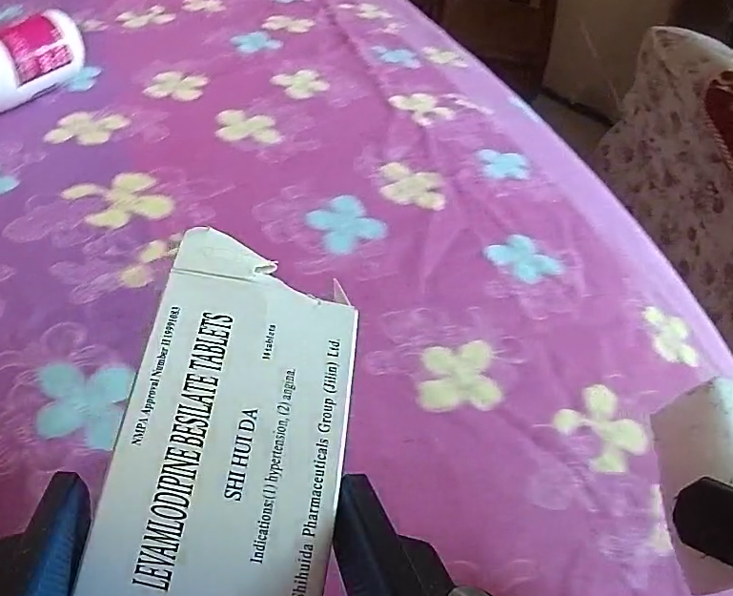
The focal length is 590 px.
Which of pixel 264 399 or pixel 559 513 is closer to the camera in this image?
pixel 264 399

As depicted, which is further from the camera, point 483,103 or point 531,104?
point 531,104

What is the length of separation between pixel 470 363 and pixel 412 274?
2.03 inches

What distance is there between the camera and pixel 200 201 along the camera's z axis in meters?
0.266

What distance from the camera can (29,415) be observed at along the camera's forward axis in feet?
0.554

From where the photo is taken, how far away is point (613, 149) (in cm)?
100.7

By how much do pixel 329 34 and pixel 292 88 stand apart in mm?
121

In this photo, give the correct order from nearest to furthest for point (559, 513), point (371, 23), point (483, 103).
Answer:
point (559, 513) → point (483, 103) → point (371, 23)

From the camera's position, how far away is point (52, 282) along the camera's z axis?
210mm

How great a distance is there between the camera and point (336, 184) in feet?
0.988

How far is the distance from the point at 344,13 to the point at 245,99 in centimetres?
22.4

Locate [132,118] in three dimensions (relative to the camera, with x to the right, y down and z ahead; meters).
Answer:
(-0.127, -0.105, 0.305)

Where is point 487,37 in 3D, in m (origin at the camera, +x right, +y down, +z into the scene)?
(0.336, -0.647, 1.368)

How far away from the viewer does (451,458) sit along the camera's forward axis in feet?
0.672

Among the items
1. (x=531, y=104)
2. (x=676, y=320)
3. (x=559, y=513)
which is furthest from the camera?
(x=531, y=104)

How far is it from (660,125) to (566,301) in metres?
0.783

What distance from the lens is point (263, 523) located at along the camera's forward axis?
0.102 metres

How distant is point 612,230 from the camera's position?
35.3 centimetres

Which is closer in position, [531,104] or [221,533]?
[221,533]

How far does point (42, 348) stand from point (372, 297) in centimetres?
13.5

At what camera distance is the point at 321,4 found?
1.693 ft

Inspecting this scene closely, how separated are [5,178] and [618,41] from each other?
1.679 m

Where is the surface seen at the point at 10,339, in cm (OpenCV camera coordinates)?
(-12.9, 1.4, 18.6)
